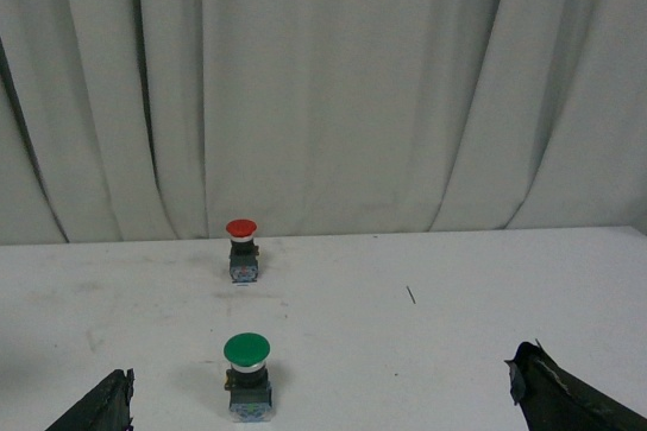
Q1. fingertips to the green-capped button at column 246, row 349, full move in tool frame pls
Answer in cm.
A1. 2.5 left, 18.3 down and 22.4 forward

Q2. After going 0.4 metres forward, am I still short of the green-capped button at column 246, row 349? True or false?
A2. false

